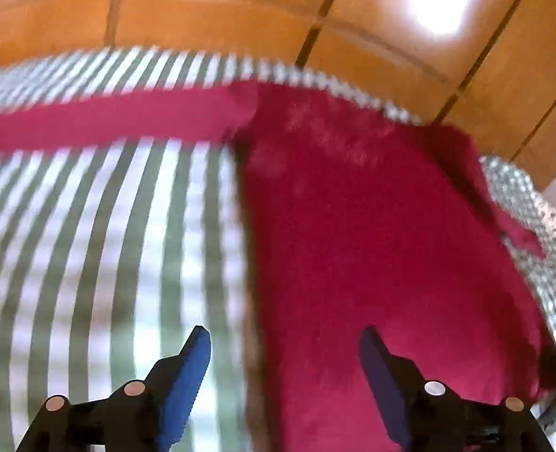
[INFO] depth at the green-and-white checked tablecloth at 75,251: 7 in
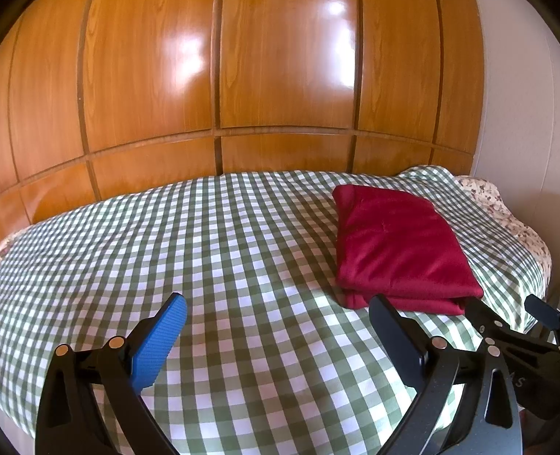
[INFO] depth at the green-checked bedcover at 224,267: 12 in
